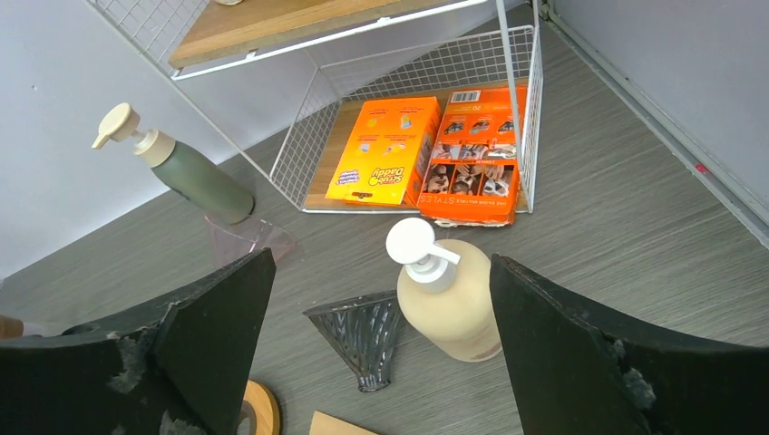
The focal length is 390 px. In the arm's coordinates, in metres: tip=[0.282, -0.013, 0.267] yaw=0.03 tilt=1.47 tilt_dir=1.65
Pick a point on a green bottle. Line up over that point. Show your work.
Green bottle: pixel (185, 171)
Spot straight below the gripper: (500, 383)
Error right in the picture ≈ -0.335 m
Error up in the picture ≈ 0.253 m
Picture right, in the arm's axes = (cos(yaw), sin(yaw)) = (cos(0.03), sin(0.03)) = (1.000, 0.030)
Picture up, in the arm's axes = (-sin(yaw), cos(yaw)) = (-0.030, 1.000)
Move = error right × picture right + error up × picture up = -0.335 × (1.000, 0.030) + 0.253 × (-0.030, 1.000) = (-0.343, 0.243) m
Goal = tip + move = (0.282, -0.013) + (-0.343, 0.243) = (-0.061, 0.230) m
Distance to move = √((-0.343)² + 0.243²) = 0.420 m
Already lined up (within 0.02 m)? 0.420 ≥ 0.02, so no
